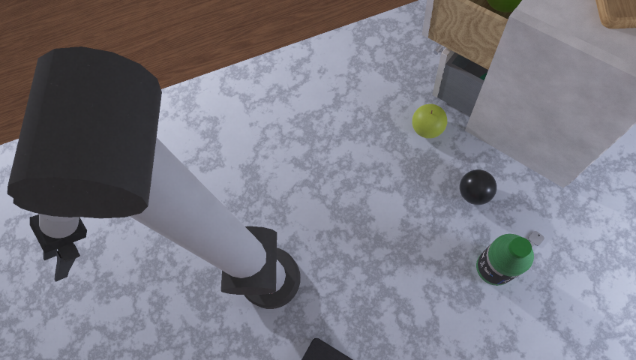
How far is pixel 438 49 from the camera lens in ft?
3.043

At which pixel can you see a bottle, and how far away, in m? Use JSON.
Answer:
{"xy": [505, 259], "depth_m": 0.731}

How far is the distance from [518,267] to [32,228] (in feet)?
2.336

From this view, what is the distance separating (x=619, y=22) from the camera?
1.987 ft

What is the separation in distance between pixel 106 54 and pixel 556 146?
741mm

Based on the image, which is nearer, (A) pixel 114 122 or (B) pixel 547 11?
(A) pixel 114 122

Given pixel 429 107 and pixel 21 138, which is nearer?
pixel 21 138

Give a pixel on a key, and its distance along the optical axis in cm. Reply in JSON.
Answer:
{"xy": [535, 238], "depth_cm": 86.5}

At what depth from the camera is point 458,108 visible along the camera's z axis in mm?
960

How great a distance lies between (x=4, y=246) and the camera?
3.232 feet

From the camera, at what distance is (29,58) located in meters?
2.324

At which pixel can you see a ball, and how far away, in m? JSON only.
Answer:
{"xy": [478, 187], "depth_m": 0.850}

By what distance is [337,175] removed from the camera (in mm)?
958

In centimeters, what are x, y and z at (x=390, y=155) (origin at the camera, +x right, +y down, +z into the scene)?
(14.8, -5.0, 96.1)

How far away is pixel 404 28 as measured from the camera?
1069 millimetres

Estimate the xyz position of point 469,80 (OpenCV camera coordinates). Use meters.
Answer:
(0.278, -0.182, 0.861)

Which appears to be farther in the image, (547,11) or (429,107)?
(429,107)

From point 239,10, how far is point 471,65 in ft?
5.180

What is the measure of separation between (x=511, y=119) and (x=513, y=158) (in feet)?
0.415

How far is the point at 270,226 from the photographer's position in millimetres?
935
